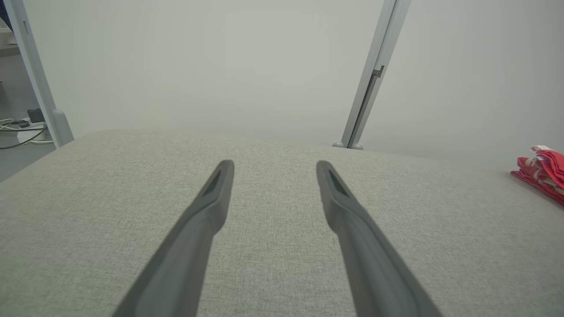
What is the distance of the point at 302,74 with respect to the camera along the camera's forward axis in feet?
2.144

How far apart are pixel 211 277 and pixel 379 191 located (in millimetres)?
249

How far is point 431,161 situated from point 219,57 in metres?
0.605

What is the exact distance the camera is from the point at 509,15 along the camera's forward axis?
0.560m

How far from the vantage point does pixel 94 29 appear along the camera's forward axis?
59.9 centimetres

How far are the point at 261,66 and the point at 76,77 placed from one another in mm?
604

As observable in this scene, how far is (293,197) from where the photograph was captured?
0.286 m

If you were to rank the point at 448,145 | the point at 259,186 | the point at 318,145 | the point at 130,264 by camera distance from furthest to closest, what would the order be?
the point at 448,145 → the point at 318,145 → the point at 259,186 → the point at 130,264

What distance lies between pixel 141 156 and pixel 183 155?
0.063 meters

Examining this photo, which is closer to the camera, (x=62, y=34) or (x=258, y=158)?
(x=258, y=158)

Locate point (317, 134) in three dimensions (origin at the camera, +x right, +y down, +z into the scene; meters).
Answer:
(0.123, -0.054, 0.754)

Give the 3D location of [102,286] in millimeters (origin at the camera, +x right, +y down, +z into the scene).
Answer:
(-146, 111, 167)

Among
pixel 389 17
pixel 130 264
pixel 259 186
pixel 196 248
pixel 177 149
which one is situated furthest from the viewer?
pixel 389 17

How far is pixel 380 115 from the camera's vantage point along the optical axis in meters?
0.721

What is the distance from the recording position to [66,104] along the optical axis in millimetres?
719

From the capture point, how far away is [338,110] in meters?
0.708

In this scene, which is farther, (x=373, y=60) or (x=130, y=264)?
(x=373, y=60)

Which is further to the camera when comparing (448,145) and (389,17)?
(448,145)

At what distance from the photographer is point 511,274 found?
0.716 feet

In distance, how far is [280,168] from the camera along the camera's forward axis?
345mm

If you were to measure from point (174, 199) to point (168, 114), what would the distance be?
56.4 cm

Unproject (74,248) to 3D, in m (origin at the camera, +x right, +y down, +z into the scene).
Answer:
(-0.194, 0.092, 0.191)

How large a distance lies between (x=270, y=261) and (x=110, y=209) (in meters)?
0.187
